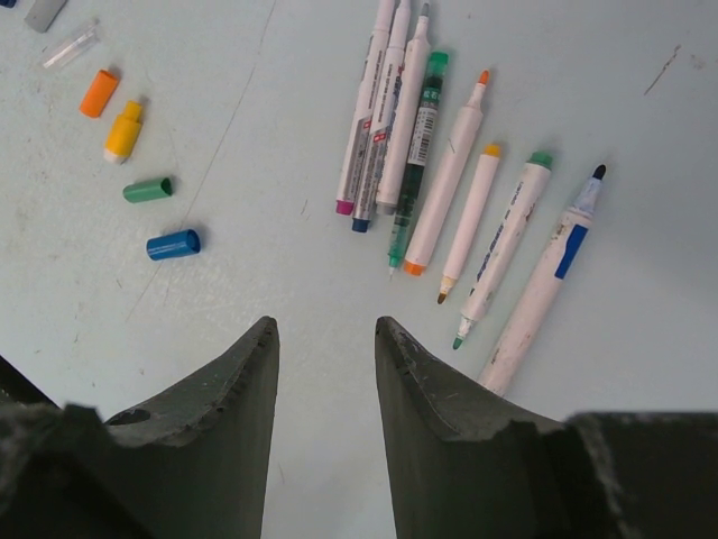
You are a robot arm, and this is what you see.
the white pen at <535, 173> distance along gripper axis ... 4.3 inches.
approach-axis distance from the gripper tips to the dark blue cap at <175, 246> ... 4.8 inches.
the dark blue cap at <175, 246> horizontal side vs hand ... Left.
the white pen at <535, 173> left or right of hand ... Right.
